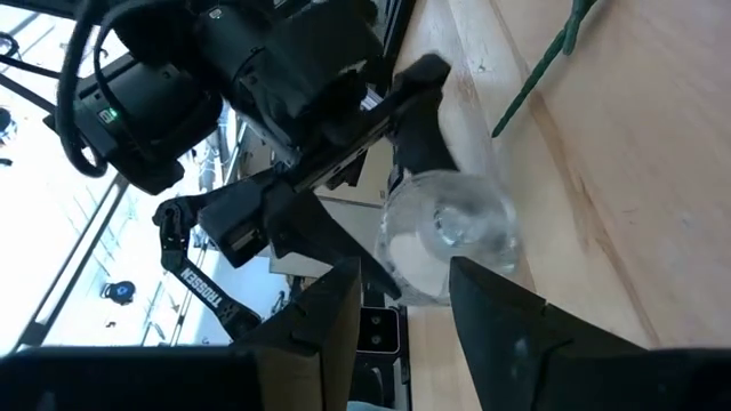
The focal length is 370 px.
The estimated depth of the spot at 470,265 from the camera is 0.098 m.
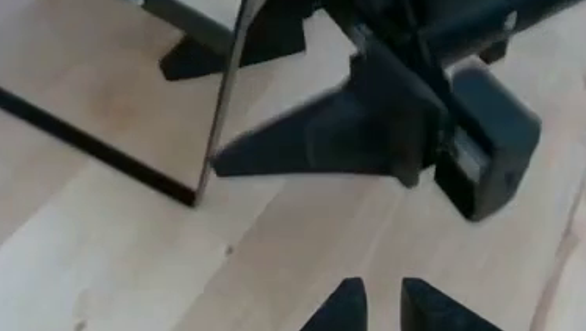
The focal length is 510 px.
The estimated depth of the spot at 179,126 from the camera is 0.315 m.
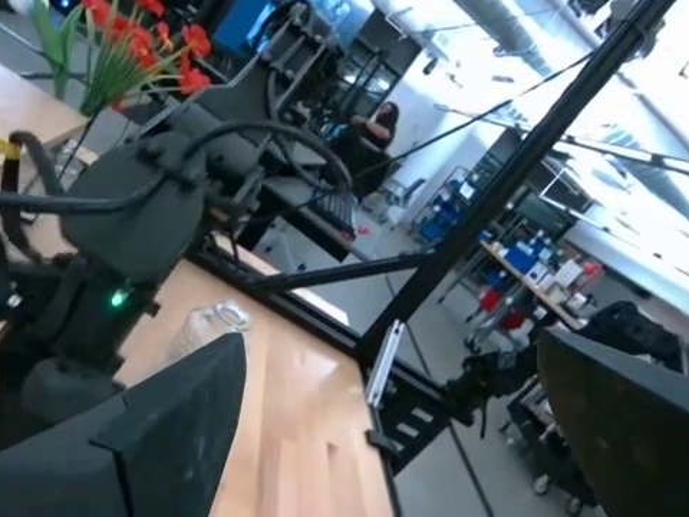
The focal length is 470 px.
The estimated depth of the spot at 274,394 from the camera is 0.581 m.
